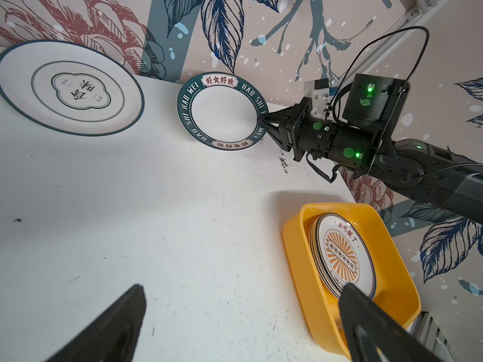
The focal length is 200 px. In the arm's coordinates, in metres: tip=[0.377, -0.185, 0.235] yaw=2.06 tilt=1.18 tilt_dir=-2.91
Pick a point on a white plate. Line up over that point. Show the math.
White plate: pixel (223, 112)
Going straight down, the gripper lands at: (141, 323)
Offset right in the picture ≈ 0.054 m
Offset up in the picture ≈ 0.338 m
Picture right, in the arm's axes = (cos(yaw), sin(yaw)) = (cos(2.06), sin(2.06)) = (-0.470, 0.883)
Picture up, in the arm's axes = (-sin(yaw), cos(yaw)) = (-0.883, -0.470)
Move = offset right × picture right + offset up × picture up = 0.054 × (-0.470, 0.883) + 0.338 × (-0.883, -0.470) = (-0.324, -0.111) m
Goal = tip + move = (0.377, -0.185) + (-0.324, -0.111) = (0.053, -0.296) m
Distance to move = √((-0.324)² + (-0.111)²) = 0.342 m
Lined up to begin with (within 0.02 m)? 0.342 ≥ 0.02, so no
